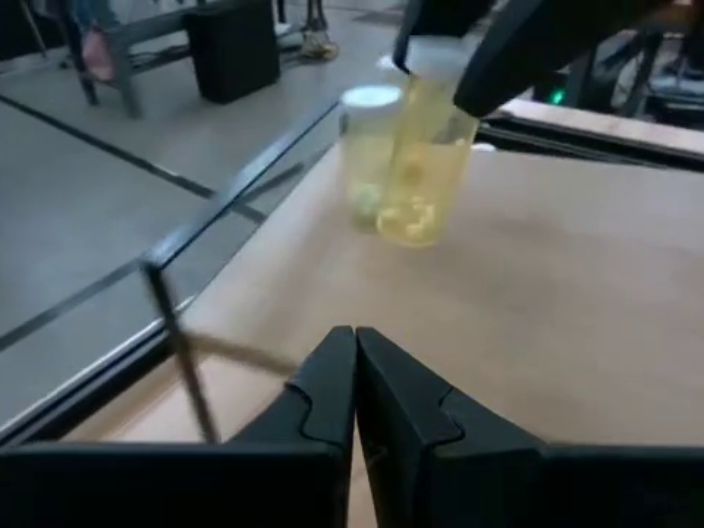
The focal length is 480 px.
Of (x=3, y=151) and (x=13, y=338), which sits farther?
(x=3, y=151)

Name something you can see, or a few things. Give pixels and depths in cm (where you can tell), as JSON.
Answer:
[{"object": "yellow bottle", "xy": [411, 181]}, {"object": "shelf board", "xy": [580, 295], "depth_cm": 19.6}]

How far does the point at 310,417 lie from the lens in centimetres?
6.4

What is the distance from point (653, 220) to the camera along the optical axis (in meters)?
0.233

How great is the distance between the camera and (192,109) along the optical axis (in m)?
3.177

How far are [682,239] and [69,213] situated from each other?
2.475m

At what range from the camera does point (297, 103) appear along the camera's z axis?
3.168m

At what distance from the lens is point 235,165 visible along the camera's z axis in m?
2.521

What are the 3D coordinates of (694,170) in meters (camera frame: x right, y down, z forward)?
(0.379, -0.103, 0.551)

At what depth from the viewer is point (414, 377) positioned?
0.078 m

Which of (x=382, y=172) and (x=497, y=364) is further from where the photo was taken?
(x=382, y=172)

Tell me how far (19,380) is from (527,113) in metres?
1.596

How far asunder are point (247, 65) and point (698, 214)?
3.410m

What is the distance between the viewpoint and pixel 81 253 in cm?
192.7

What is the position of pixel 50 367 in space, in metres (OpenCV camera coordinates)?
(-0.969, 0.333, 1.449)

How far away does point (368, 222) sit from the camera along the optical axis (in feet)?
0.790

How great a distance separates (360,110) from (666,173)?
0.177 m

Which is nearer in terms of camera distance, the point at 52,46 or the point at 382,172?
the point at 382,172
